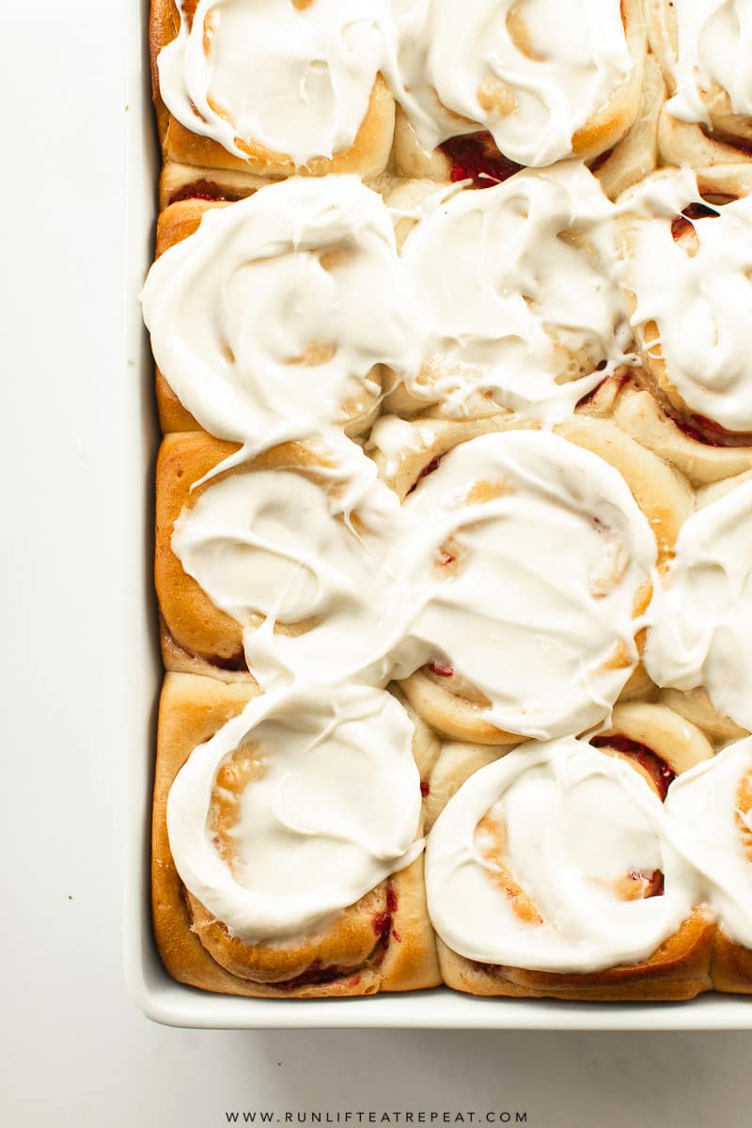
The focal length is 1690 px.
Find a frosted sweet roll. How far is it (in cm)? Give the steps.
Location: (289, 841)
Edges: (244, 690), (333, 993)
Span in the image = √((333 − 244)² + (993 − 690)²) = 316 px
Real span ≈ 8.7 cm
Depth = focal length × real span ÷ span in the image = 1690 × 8.7 ÷ 316 = 46.5 cm
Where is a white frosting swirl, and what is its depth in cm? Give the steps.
Location: (526, 577)
Edges: (502, 433), (554, 735)
Span in the image = √((554 − 502)² + (735 − 433)²) = 306 px
Real span ≈ 8.6 cm
Depth = focal length × real span ÷ span in the image = 1690 × 8.6 ÷ 306 = 47.5 cm
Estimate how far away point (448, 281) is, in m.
0.482
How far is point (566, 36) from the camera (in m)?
0.485
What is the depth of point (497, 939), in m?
0.462
